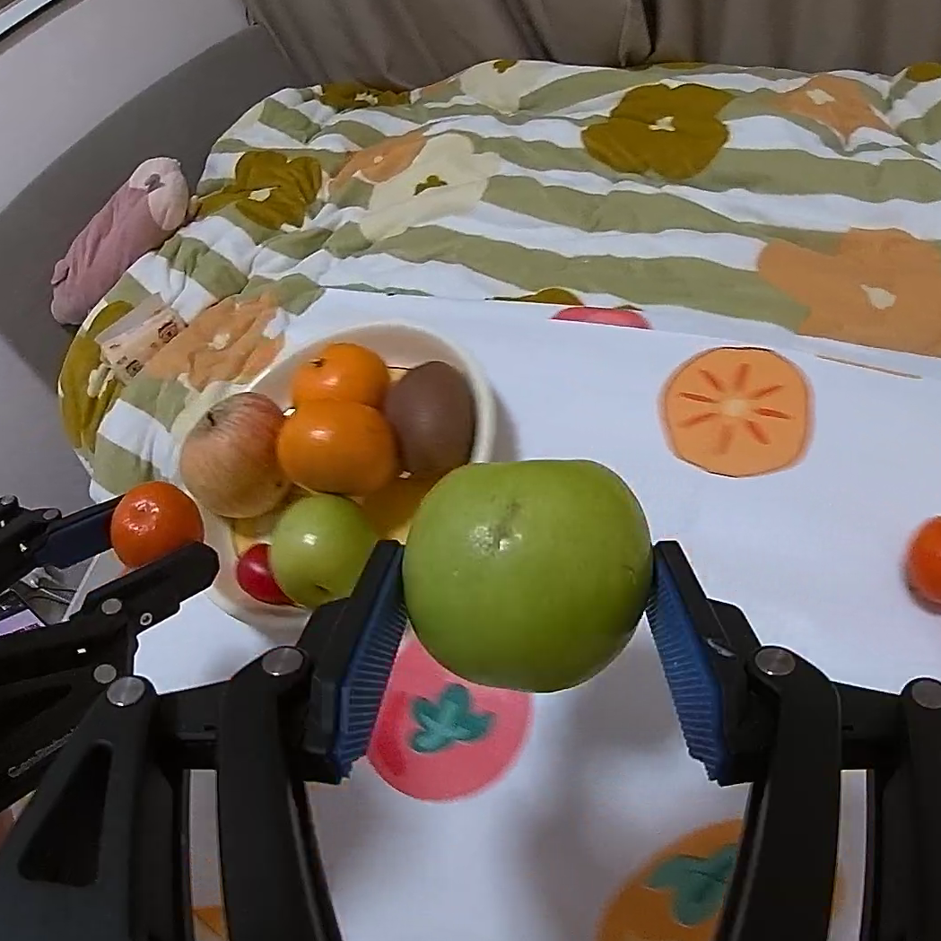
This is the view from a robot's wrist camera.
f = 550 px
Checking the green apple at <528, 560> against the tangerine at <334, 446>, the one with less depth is the green apple.
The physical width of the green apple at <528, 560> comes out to 4.9 cm.
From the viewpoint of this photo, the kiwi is 27.1 cm away.
